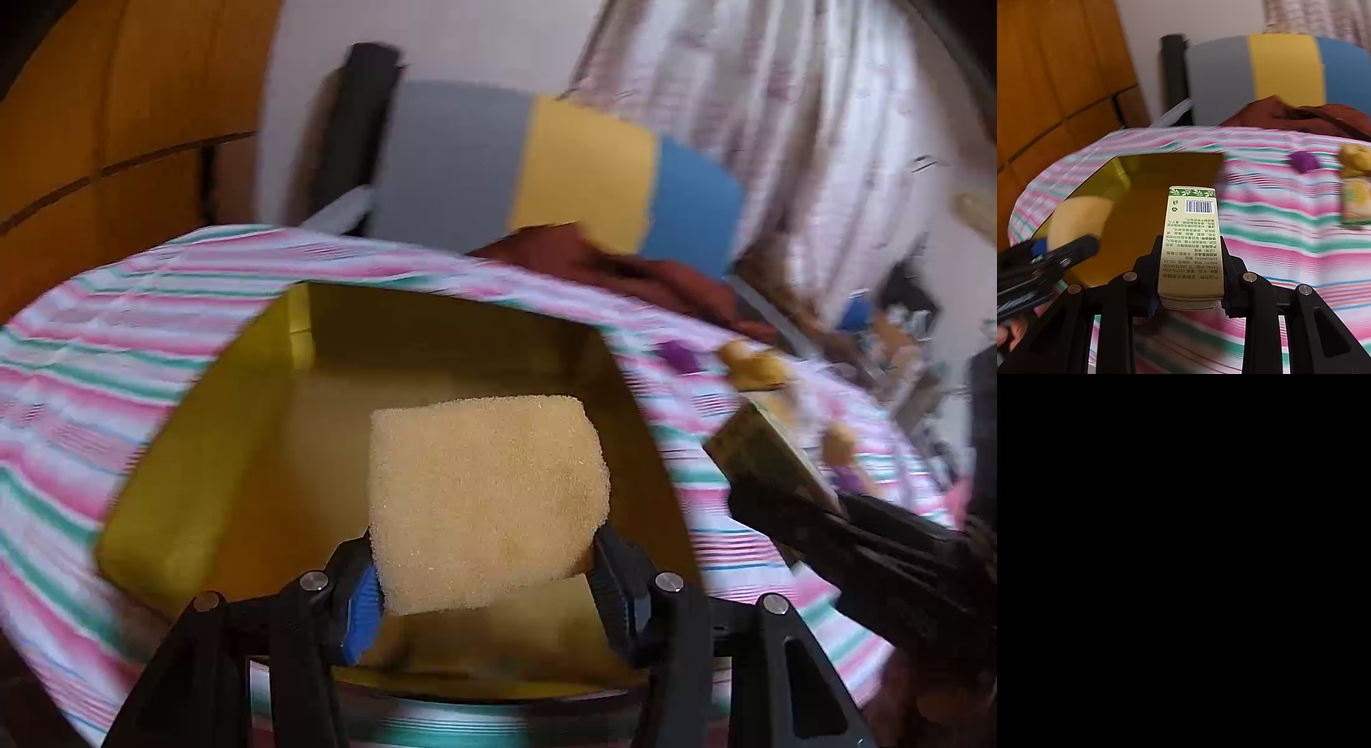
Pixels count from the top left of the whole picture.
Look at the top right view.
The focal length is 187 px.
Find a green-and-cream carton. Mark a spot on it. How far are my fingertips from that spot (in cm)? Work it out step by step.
Where the fingertips would meet: pixel (1189, 243), depth ≈ 12.9 cm
Green-and-cream carton: pixel (1191, 246), depth ≈ 9.0 cm
Forward = object depth − fingertip depth = 9.0 − 12.9 = -3.9 cm
Right of the fingertips ≈ 0.0 cm
Down from the fingertips ≈ -0.9 cm
Straight-line distance = √(forward² + right² + down²) = √((-3.9)² + 0.0² + (-0.9)²) = 4.0 cm
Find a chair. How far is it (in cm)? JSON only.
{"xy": [1281, 70], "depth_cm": 71.1}
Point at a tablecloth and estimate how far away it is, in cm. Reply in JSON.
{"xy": [1281, 246], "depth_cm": 19.2}
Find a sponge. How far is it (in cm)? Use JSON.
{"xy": [1077, 222], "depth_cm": 16.2}
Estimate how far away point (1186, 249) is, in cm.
8.9
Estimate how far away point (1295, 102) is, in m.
0.763
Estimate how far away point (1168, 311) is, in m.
0.165
